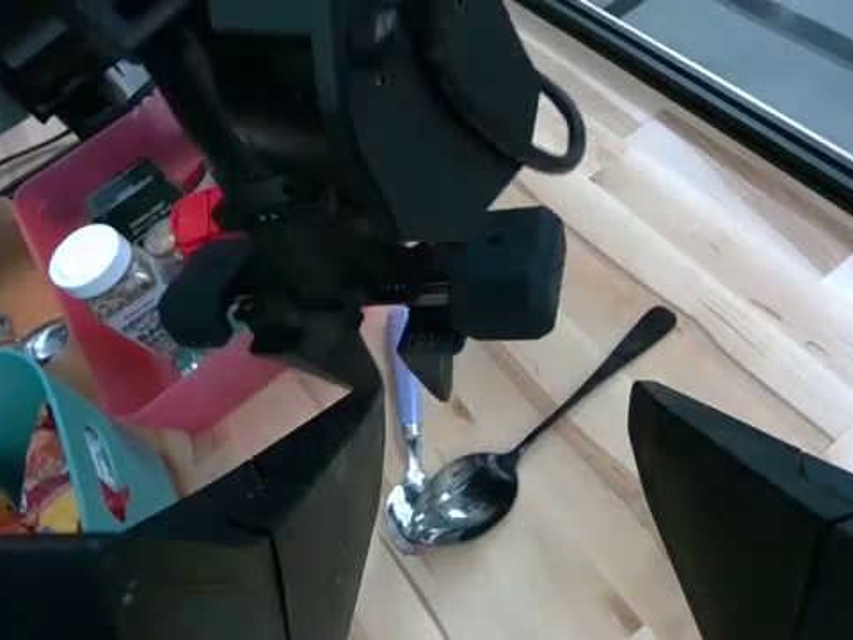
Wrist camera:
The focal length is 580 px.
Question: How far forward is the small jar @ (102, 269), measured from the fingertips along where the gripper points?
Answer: Approx. 23 cm.

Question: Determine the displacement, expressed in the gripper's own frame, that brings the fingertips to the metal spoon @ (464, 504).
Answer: Go 1 cm to the left, 15 cm down and 17 cm forward.

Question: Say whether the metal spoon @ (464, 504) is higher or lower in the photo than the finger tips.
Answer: The metal spoon @ (464, 504) is lower in the photo.

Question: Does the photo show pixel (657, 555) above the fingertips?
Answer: No.

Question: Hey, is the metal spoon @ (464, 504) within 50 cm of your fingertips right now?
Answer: Yes

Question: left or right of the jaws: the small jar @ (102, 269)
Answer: Going by the photo, left.

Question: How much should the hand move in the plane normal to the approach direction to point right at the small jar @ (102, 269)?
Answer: The alignment correction needed for the small jar @ (102, 269) in the gripper's own frame is 22 cm to the left and 4 cm down.

